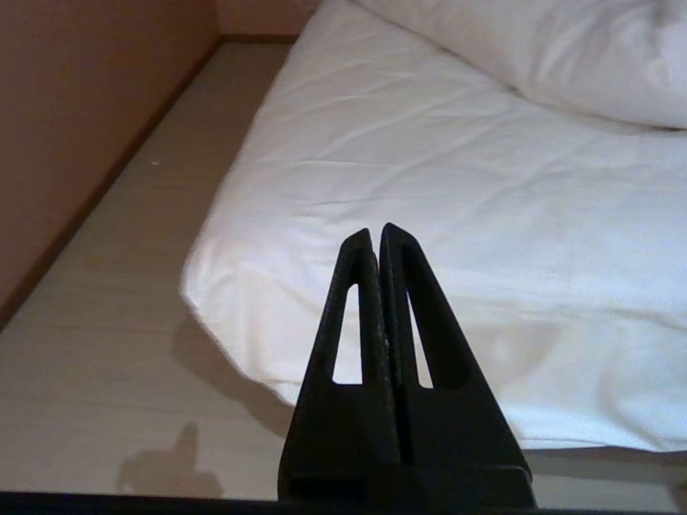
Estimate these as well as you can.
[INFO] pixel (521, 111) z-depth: 69.5 cm.
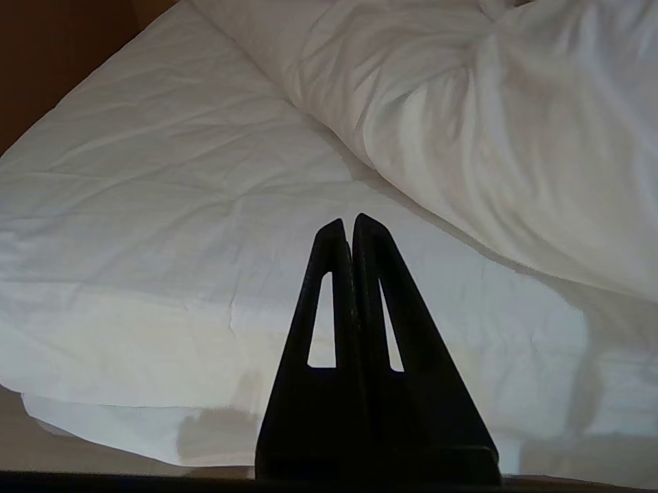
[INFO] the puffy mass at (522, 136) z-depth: 41.6 cm.
